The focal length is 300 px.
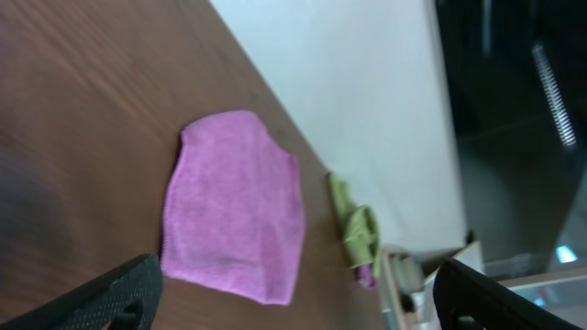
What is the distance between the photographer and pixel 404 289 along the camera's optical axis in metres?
1.349

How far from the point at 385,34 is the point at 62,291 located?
0.667 metres

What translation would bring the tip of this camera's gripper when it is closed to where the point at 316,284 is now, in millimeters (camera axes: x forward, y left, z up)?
(454, -39, -187)

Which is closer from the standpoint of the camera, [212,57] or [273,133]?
[212,57]

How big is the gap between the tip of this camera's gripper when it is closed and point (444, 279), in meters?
0.046

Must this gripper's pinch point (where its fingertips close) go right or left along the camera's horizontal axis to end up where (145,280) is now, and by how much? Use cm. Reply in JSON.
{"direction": "left", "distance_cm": 4.3}

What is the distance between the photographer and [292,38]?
0.616m

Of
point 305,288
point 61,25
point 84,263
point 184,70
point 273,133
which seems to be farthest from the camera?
point 273,133

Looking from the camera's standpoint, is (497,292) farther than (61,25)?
No

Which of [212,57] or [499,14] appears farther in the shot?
[499,14]

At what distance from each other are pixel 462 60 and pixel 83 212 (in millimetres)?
793

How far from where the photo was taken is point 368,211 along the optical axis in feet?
2.706

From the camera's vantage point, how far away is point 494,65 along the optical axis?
2.390 feet

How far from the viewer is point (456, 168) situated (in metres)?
1.019

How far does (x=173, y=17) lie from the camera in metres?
0.399

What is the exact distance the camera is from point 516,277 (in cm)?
157.4

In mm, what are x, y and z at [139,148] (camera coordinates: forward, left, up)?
(275, 145, 16)

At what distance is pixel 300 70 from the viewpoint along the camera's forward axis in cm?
67.5

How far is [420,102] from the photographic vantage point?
787 millimetres

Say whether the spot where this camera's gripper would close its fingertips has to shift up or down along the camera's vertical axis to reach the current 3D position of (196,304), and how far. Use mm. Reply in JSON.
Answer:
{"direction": "down", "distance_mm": 96}

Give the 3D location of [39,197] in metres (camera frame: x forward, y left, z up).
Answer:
(0.188, 0.164, -0.020)

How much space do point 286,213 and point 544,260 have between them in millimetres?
1694

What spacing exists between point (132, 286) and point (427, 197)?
47.13 inches

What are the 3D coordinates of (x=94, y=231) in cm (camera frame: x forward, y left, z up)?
(21.3, 14.5, -4.8)

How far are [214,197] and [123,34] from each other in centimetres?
19.6

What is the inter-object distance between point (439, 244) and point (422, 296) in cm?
26.9

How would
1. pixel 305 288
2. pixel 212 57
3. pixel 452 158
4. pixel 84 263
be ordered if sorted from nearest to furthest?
pixel 84 263, pixel 212 57, pixel 305 288, pixel 452 158
